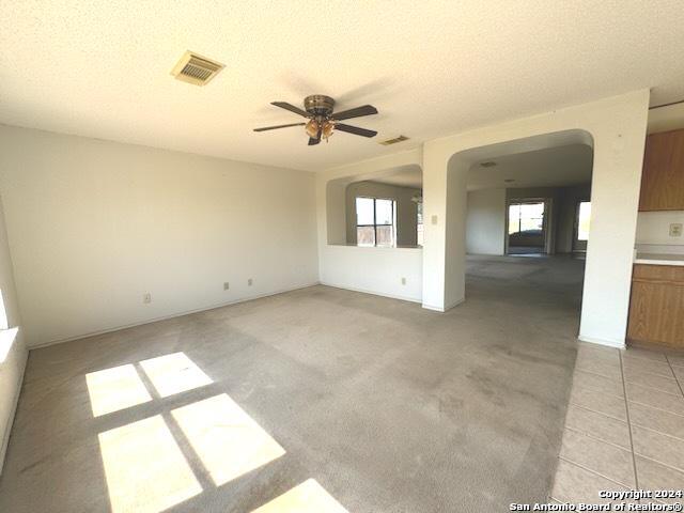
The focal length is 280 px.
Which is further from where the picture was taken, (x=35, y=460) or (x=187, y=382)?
(x=187, y=382)

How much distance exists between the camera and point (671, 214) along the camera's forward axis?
3006 mm

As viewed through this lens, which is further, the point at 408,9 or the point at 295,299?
the point at 295,299

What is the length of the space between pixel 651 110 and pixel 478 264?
5.46 metres

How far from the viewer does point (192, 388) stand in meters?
2.28

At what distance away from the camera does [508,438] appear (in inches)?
65.6

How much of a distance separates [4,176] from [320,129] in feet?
10.7

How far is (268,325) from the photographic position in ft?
12.0

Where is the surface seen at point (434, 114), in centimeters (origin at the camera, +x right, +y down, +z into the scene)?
(95, -145, 290)

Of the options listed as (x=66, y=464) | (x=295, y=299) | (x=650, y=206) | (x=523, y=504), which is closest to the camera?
(x=523, y=504)

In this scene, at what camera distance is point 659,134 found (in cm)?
287

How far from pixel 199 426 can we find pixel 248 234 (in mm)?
3459

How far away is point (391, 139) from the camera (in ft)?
12.3

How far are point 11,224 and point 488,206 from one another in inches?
428

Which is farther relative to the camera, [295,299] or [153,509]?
[295,299]

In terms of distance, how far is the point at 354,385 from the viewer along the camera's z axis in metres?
2.27

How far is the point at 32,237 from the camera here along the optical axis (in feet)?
9.96

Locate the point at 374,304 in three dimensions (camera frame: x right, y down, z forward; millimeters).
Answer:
(525, 766, 4543)

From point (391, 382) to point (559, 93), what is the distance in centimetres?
287

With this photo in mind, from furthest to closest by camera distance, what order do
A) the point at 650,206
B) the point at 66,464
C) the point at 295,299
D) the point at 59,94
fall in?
the point at 295,299 → the point at 650,206 → the point at 59,94 → the point at 66,464

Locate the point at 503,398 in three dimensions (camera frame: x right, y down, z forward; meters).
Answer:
(1.18, 1.03, 2.05)

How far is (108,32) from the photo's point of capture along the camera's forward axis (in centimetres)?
157

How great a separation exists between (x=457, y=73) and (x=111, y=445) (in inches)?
133
